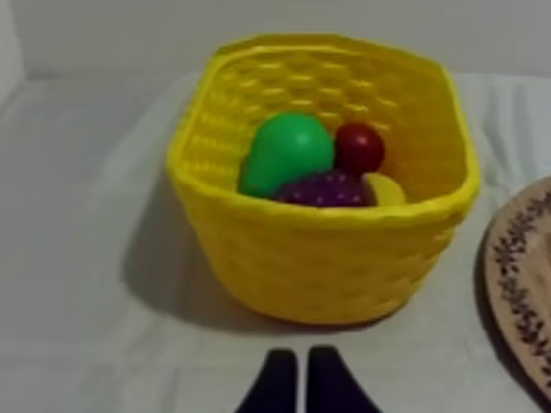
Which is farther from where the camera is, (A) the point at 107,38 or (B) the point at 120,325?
(A) the point at 107,38

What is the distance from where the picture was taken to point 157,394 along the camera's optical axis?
35.0 centimetres

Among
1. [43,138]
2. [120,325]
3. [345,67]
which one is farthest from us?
[43,138]

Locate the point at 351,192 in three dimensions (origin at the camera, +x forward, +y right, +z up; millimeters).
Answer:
(407, 53, 10)

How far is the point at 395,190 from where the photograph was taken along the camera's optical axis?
1.470 feet

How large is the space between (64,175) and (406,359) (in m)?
0.362

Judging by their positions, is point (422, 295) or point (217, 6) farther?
point (217, 6)

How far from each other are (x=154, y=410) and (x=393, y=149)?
0.952 ft

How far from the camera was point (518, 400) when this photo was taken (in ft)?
1.067

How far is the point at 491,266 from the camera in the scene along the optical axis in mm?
405

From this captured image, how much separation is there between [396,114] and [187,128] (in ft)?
0.619

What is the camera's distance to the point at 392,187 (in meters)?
0.450

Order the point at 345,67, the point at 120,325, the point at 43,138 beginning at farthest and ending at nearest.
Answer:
the point at 43,138 > the point at 345,67 > the point at 120,325

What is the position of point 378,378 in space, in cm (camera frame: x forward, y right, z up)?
(35.3, 6.4, -10.7)

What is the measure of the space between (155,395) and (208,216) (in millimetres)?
119

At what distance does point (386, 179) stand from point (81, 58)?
0.448m

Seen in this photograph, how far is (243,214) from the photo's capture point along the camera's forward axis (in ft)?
1.040

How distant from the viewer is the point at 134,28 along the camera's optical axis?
0.680 meters

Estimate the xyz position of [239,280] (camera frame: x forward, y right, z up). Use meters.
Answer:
(0.370, -0.023, -0.046)

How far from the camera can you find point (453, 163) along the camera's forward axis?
15.35 inches

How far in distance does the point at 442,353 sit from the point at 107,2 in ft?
1.809

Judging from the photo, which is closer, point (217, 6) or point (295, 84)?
point (295, 84)

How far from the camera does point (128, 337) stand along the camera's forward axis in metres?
0.386
